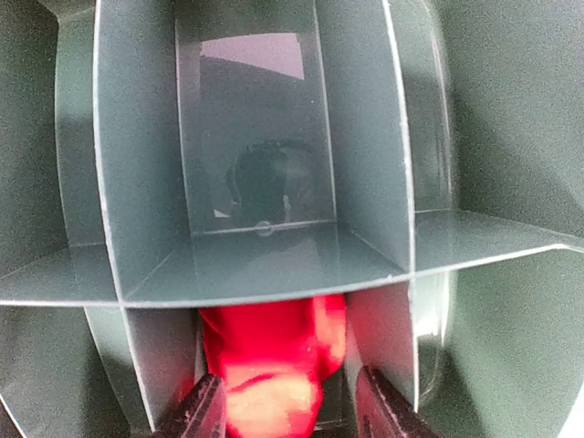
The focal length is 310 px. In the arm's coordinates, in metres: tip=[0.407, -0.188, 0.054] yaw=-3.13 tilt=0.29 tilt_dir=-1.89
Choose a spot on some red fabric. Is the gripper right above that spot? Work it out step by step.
Red fabric: at (275, 351)
Where the gripper would land: (288, 371)
Offset right in the image ≈ -0.004 m
Offset up in the image ≈ 0.008 m
Image right, in the arm's axes = (cos(yaw), sin(yaw)) = (cos(-3.13), sin(-3.13)) = (-1.000, -0.012)
Image up, in the arm's axes = (-sin(yaw), cos(yaw)) = (0.012, -1.000)
Move = offset right × image right + offset up × image up = -0.004 × (-1.000, -0.012) + 0.008 × (0.012, -1.000) = (0.004, -0.008) m
Goal = tip + move = (0.407, -0.188) + (0.004, -0.008) = (0.411, -0.196) m
Length of the move = √(0.004² + (-0.008)²) = 0.009 m
Lined up (within 0.02 m)? 0.009 < 0.02, so yes
